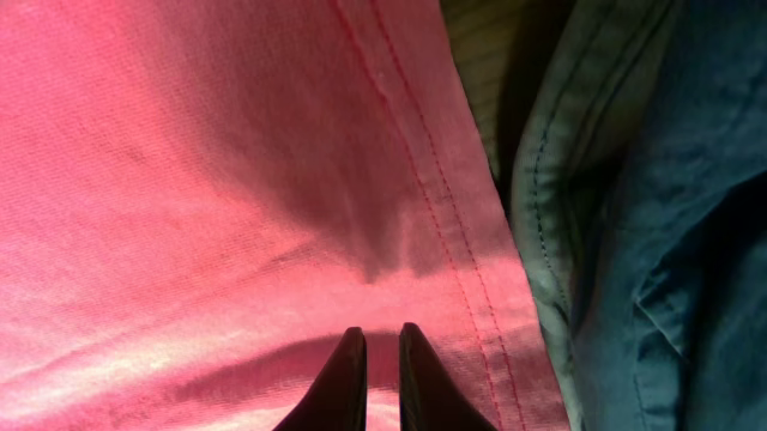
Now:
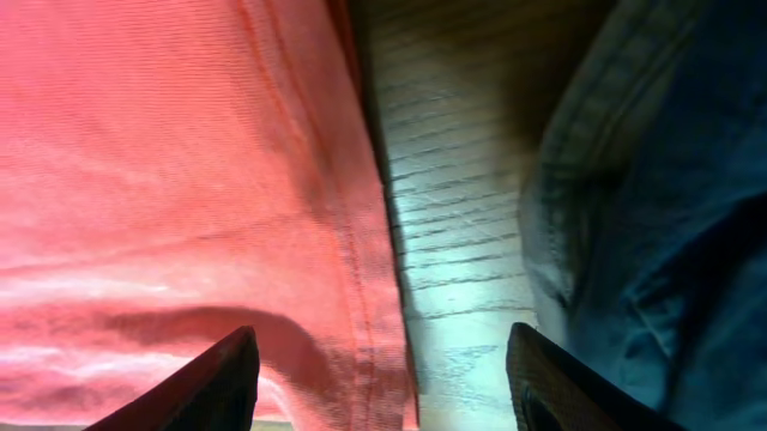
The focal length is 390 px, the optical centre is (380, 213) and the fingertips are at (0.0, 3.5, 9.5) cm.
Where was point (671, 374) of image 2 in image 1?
[685, 371]
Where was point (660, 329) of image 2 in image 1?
[668, 327]
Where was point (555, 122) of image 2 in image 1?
[533, 125]
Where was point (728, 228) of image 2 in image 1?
[723, 214]
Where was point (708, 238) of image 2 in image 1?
[705, 227]
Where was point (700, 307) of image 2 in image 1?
[706, 299]
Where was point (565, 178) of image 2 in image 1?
[549, 181]
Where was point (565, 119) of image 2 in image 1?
[543, 120]
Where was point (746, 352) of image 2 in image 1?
[757, 340]
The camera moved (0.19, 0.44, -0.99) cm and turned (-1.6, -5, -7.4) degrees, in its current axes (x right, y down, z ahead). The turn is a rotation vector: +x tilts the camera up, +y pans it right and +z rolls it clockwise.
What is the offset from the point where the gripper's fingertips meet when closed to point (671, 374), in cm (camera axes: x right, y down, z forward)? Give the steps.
Match in image 1: (685, 371)
Lens distortion: small
Corrected for the turn = (685, 371) rotated by (1.6, 5, 7.4) degrees = (715, 412)
Shift in x = 715 − 671 = 44 px
Pixels from centre = 715 − 380 = 335 px
Depth = (focal length × move right − pixels from centre × move ahead) / shift = (390 × 0.19 − 335 × (-0.99)) / 44 = (74.1 − (-331.65)) / 44 = 405.75 / 44 = 9.2 cm
Right of the camera = (x − centre x) × depth / focal length = (671 − 380) × 9.2 / 390 = 6.9 cm
Down from the camera = (y − centre y) × depth / focal length = (374 − 213) × 9.2 / 390 = 3.8 cm
From the fingertips = (right, down, depth) − fingertips = (6.9, 3.8, 9.2) − (0.0, 3.5, 9.5) = (6.9, 0.3, -0.3) cm
Would closing now pinch that exact spot? no
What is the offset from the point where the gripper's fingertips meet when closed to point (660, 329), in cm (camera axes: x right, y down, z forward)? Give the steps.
Match in image 1: (668, 327)
Lens distortion: small
Corrected for the turn = (668, 327) rotated by (1.6, 5, 7.4) degrees = (703, 363)
Shift in x = 703 − 660 = 43 px
Pixels from centre = 703 − 380 = 323 px
Depth = (focal length × move right − pixels from centre × move ahead) / shift = (390 × 0.19 − 323 × (-0.99)) / 43 = (74.1 − (-319.77)) / 43 = 393.87 / 43 = 9.2 cm
Right of the camera = (x − centre x) × depth / focal length = (660 − 380) × 9.2 / 390 = 6.6 cm
Down from the camera = (y − centre y) × depth / focal length = (329 − 213) × 9.2 / 390 = 2.7 cm
From the fingertips = (right, down, depth) − fingertips = (6.6, 2.7, 9.2) − (0.0, 3.5, 9.5) = (6.6, -0.8, -0.3) cm
Would closing now pinch that exact spot? no
